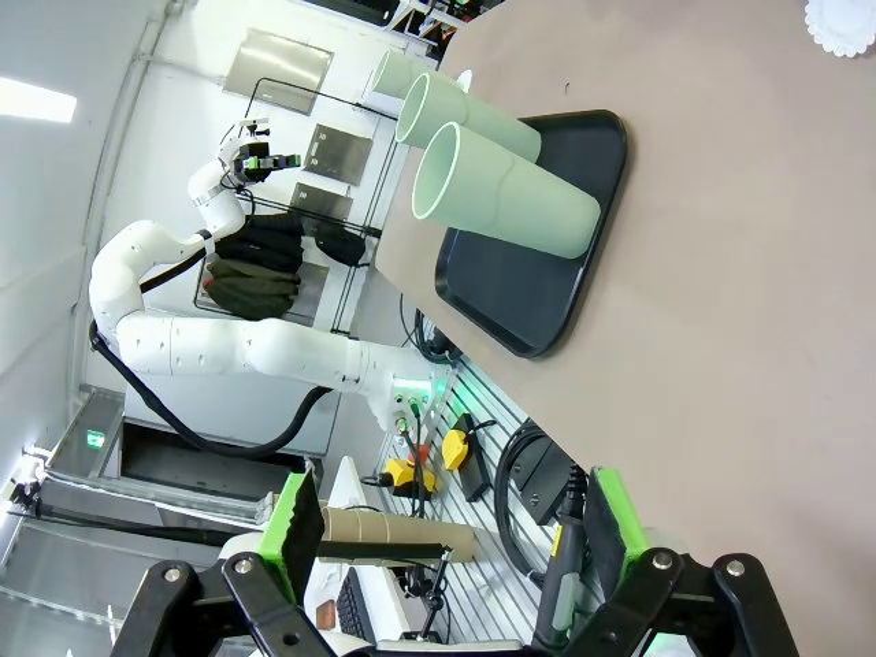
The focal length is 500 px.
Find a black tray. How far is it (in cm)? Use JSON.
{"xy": [515, 290], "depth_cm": 55.0}
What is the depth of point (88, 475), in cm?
321.3
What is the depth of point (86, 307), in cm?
379.4
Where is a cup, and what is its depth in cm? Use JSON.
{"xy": [472, 185], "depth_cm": 37.1}
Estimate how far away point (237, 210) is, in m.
1.084
